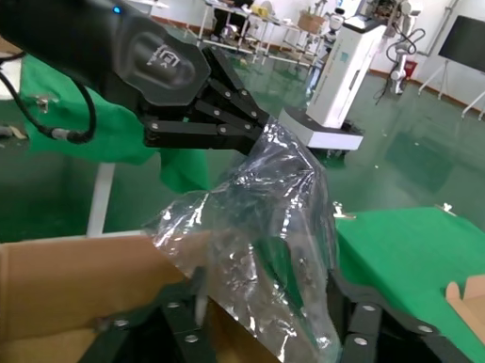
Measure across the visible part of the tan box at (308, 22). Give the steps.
Physical size ≈ 40.4 cm
Opposite edges: (299, 19), (321, 26)
Size in the image = √((321 - 299)² + (26 - 19)²) = 23 px
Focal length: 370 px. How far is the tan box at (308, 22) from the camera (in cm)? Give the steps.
Distance = focal length × physical size / size in the image = 370 × 40.4 / 23 = 649.9 cm
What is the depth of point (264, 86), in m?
4.75
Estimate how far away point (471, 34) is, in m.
6.72
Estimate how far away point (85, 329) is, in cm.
50.7
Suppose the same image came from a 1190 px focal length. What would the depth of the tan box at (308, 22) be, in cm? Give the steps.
Distance = focal length × physical size / size in the image = 1190 × 40.4 / 23 = 2090.3 cm
